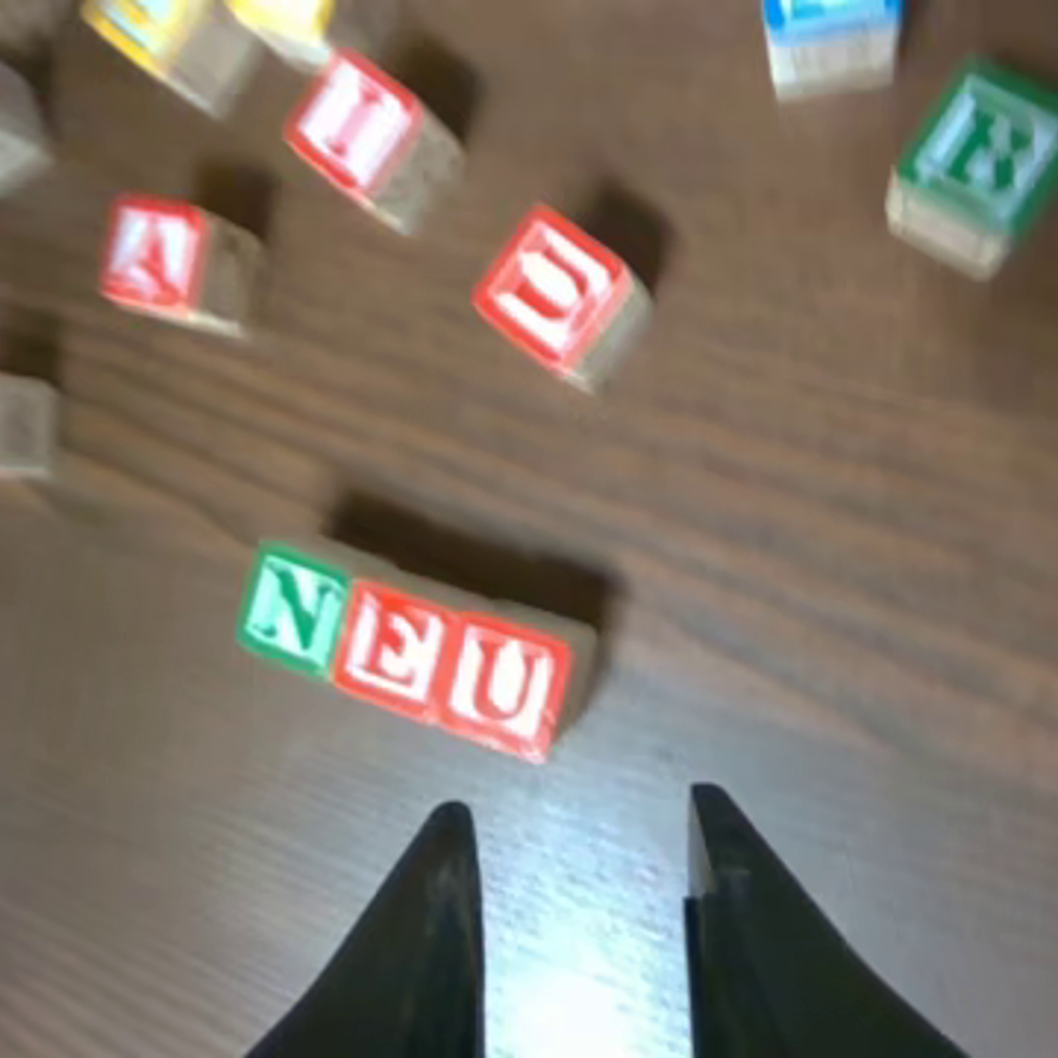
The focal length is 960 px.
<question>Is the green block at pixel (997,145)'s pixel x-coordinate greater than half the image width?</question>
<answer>Yes</answer>
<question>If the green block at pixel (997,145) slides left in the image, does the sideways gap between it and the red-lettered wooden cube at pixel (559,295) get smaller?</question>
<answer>Yes</answer>
